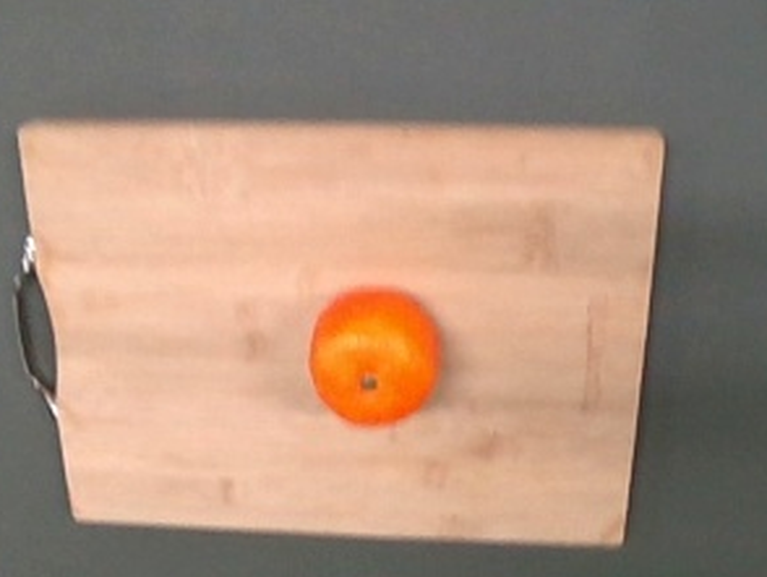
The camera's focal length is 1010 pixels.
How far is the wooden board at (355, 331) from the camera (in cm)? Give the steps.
Actual size ≈ 32.6 cm
Endpoints: (53, 323), (645, 339)
Apparent size = sqrt((645 - 53)^2 + (339 - 323)^2) = 592 px
Distance = focal length * actual size / apparent size = 1010 * 32.6 / 592 = 55.6 cm
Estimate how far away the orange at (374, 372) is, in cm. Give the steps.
Actual size ≈ 6.9 cm
Endpoints: (374, 288), (374, 424)
Apparent size = 424 - 288 = 136 px
Distance = focal length * actual size / apparent size = 1010 * 6.9 / 136 = 51.2 cm
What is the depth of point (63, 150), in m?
0.53
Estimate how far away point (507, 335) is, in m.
0.55
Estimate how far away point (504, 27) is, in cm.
49.7
